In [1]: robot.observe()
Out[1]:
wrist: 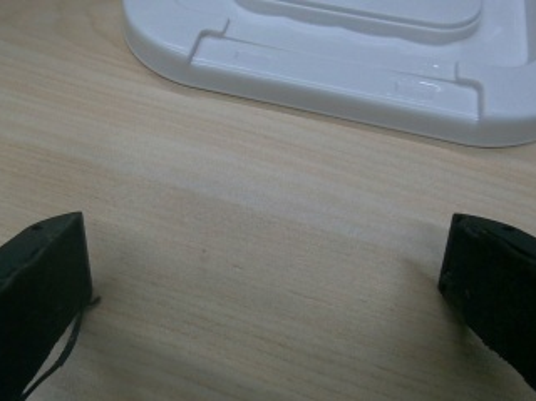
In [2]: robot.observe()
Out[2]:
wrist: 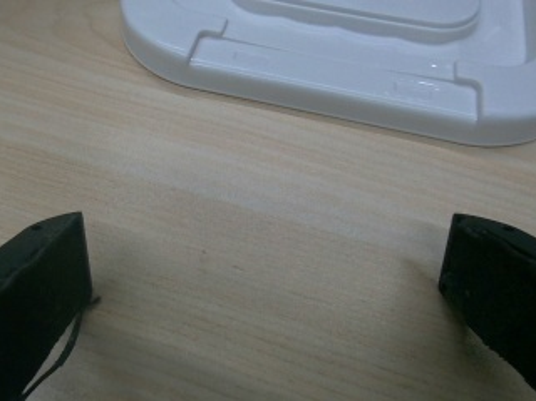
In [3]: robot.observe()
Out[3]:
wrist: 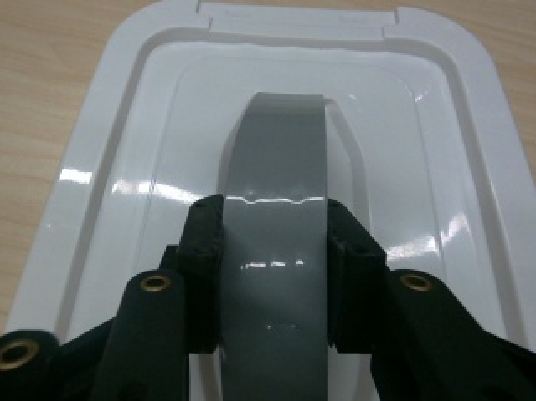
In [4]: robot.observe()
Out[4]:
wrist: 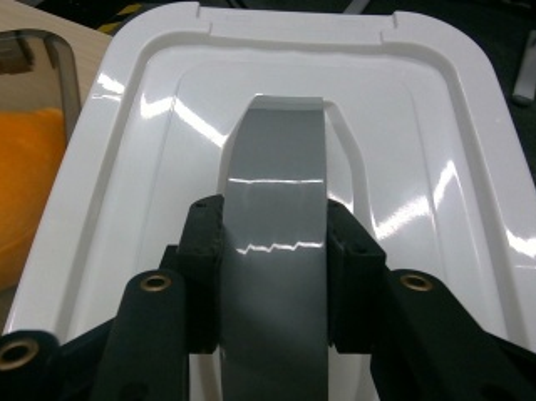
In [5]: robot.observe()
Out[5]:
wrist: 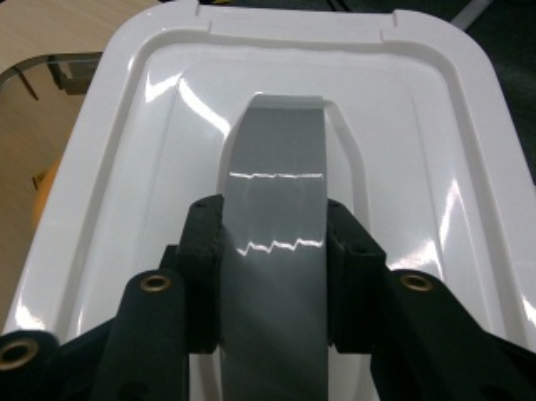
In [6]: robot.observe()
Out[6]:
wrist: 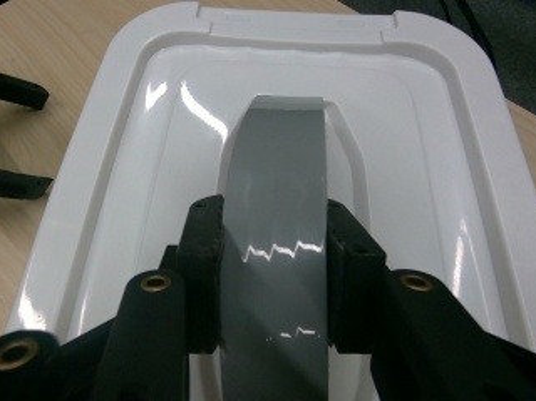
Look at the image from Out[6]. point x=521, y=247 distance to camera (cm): 10.9
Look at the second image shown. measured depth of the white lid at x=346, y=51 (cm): 13.2
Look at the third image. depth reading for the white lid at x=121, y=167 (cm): 14.5
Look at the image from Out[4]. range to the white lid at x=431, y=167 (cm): 14.4
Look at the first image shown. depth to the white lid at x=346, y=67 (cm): 12.2
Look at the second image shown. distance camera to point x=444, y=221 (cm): 11.2
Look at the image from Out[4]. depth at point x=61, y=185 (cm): 12.0
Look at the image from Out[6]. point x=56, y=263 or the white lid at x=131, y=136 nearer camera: point x=56, y=263
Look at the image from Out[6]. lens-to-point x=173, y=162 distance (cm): 13.2
